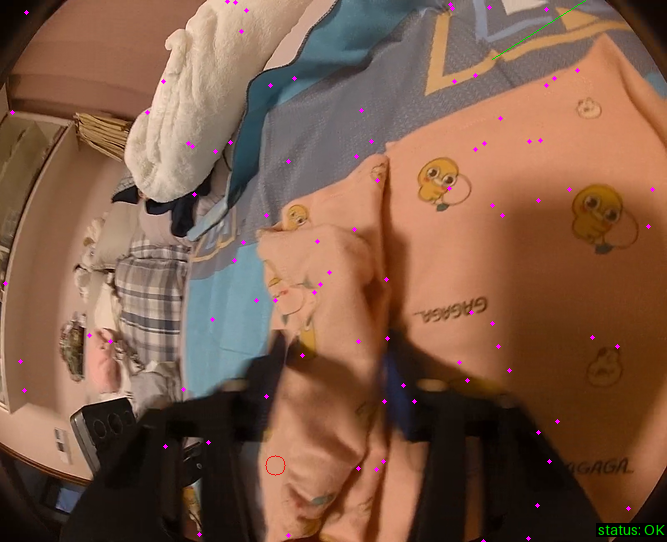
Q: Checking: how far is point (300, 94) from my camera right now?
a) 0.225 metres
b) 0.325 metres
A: a)
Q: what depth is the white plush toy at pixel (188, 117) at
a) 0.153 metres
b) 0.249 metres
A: b)
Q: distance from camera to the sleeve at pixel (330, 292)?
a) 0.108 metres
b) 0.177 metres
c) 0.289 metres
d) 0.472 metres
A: a)
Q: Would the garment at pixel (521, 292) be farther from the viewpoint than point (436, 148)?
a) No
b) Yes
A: a)
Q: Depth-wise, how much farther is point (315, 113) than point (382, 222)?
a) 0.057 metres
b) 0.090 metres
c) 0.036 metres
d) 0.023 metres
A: b)
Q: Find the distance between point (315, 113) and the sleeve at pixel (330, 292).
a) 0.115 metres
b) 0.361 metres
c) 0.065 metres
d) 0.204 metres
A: d)
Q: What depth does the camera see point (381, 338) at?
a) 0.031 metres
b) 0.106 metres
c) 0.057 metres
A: b)
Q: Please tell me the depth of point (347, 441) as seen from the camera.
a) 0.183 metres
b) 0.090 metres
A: b)
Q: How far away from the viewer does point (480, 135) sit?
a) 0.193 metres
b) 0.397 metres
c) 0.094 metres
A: c)
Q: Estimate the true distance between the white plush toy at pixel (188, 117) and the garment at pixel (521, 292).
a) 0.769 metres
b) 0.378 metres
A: b)
